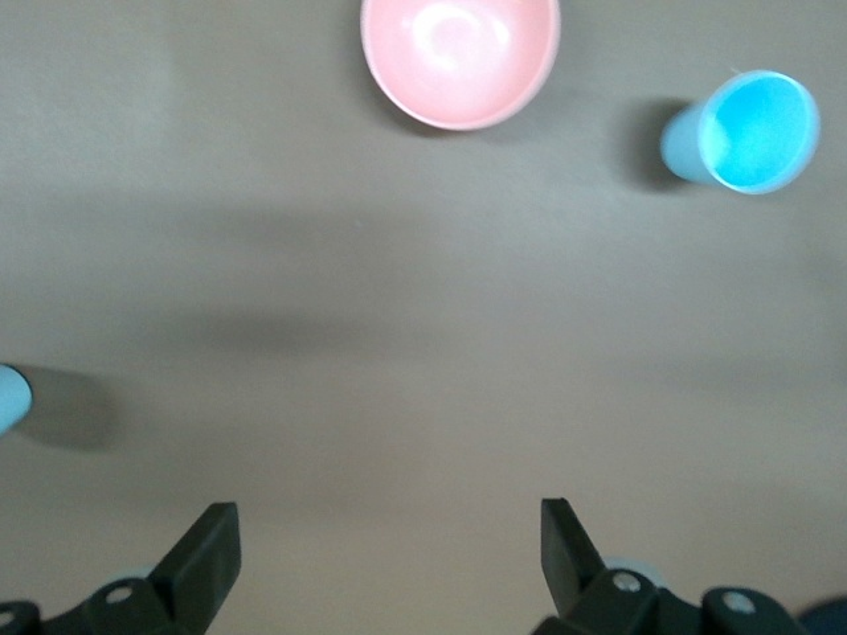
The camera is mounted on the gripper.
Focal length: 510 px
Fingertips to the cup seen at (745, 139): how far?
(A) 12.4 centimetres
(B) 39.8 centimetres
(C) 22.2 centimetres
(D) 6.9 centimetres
B
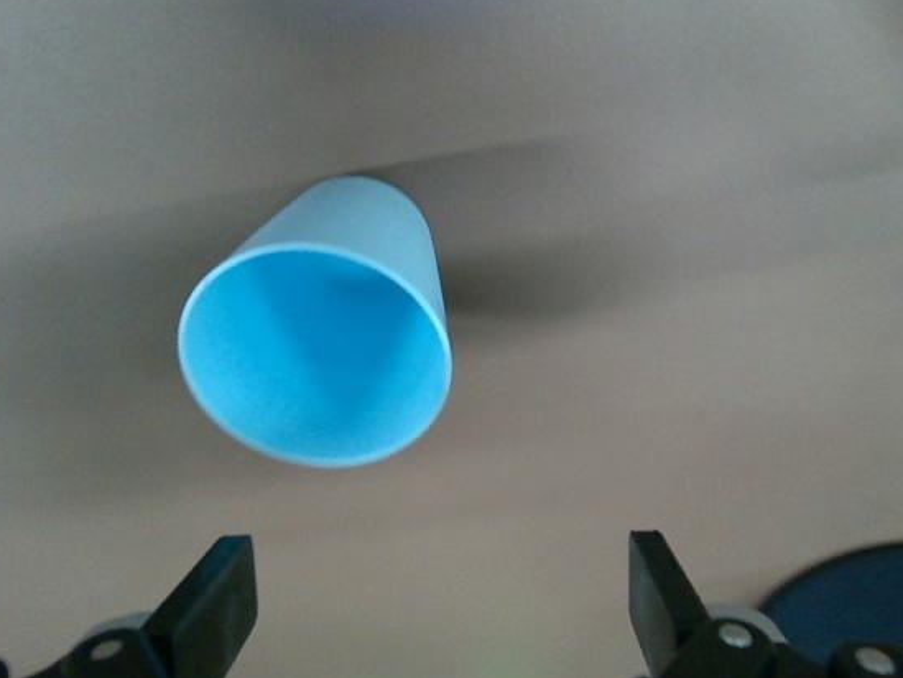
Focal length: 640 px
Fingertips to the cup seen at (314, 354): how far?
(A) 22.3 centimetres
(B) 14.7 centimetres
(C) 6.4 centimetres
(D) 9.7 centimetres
D
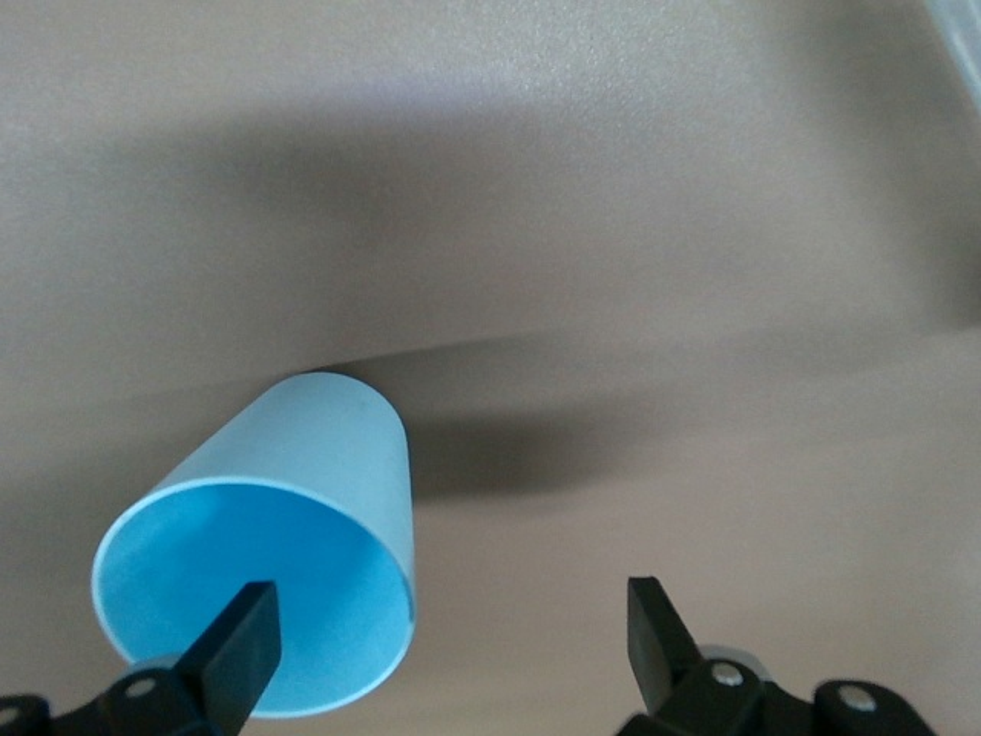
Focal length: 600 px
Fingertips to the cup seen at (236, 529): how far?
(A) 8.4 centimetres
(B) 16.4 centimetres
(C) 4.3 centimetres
A
